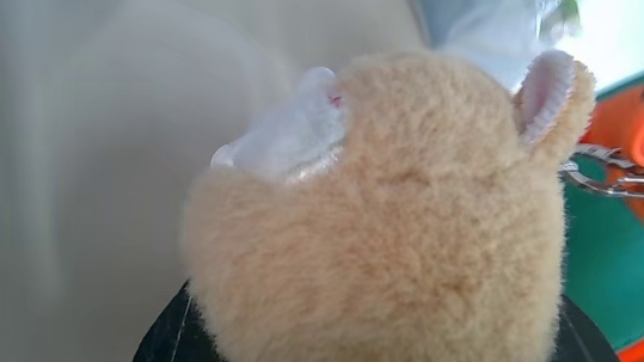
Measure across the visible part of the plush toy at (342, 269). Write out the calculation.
Physical size ~ 5.1 cm
Opposite edges: (188, 269), (560, 269)
Size in the image = 560 - 188 = 372 px
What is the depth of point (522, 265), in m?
0.06
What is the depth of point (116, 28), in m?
0.14
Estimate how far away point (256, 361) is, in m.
0.06
